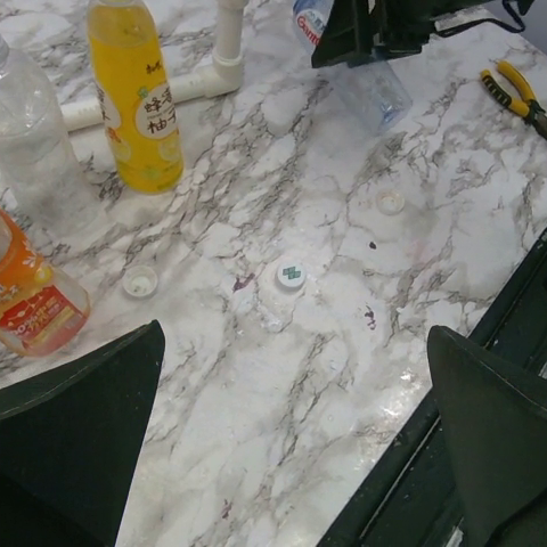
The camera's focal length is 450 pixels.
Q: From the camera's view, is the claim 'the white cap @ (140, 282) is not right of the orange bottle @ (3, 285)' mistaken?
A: Yes
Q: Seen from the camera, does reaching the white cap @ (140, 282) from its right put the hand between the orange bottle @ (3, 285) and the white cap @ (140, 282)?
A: No
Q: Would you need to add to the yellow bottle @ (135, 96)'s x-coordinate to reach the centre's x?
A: Yes
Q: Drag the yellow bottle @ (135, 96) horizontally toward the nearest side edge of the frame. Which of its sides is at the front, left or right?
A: Left
